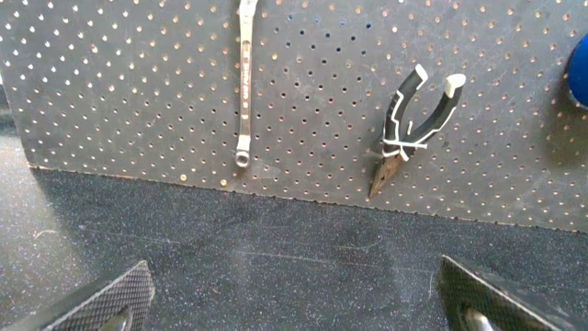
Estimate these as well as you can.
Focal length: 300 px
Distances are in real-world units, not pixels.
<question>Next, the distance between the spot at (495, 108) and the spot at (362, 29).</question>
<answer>Roughly 6.6 in.</answer>
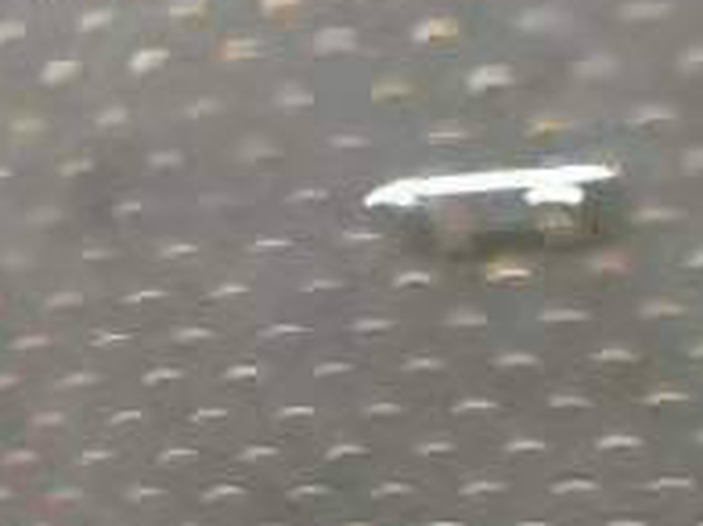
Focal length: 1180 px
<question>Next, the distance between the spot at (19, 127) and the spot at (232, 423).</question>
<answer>Roughly 4.1 in.</answer>
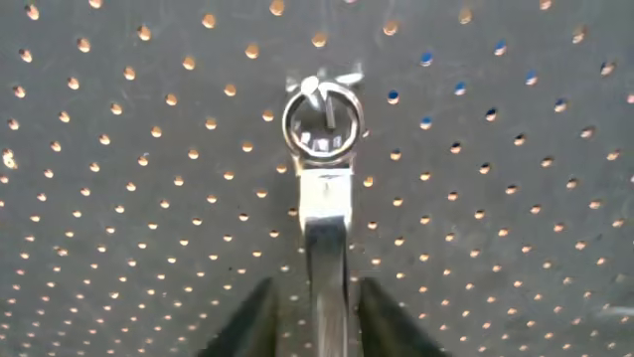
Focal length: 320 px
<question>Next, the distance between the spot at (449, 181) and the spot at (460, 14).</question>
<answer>Roughly 2.7 in.</answer>
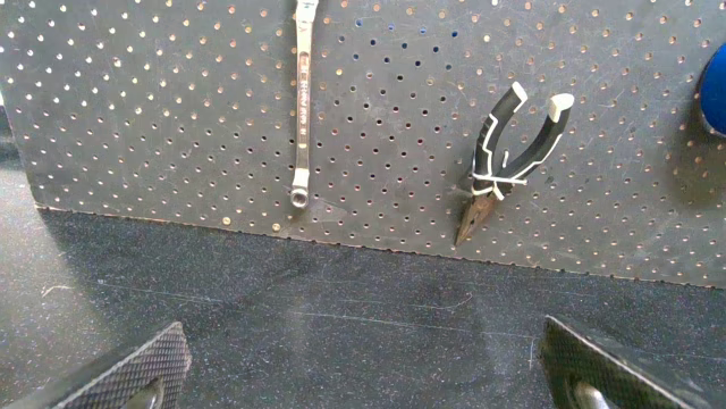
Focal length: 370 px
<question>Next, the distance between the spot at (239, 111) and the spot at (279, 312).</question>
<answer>Roughly 7.1 in.</answer>
